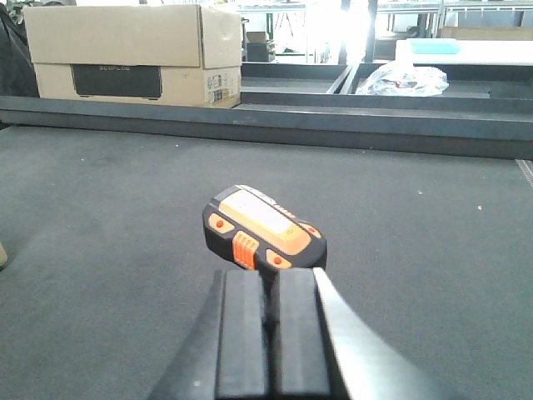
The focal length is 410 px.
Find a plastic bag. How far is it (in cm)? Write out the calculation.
Position in the image: (396, 78)
Edges: (368, 77), (446, 80)
Apparent span = √((446 − 368)² + (80 − 77)²) = 78 px
True span ≈ 28.0 cm
Depth = focal length × true span ÷ apparent span = 410 × 28.0 ÷ 78 = 147.2 cm
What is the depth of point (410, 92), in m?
1.459
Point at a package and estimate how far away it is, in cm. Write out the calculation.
Position in the image: (172, 54)
Edges: (31, 55), (240, 55)
Apparent span = 240 − 31 = 209 px
True span ≈ 52.7 cm
Depth = focal length × true span ÷ apparent span = 410 × 52.7 ÷ 209 = 103.4 cm
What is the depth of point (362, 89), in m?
1.564
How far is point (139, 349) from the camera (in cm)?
44.6
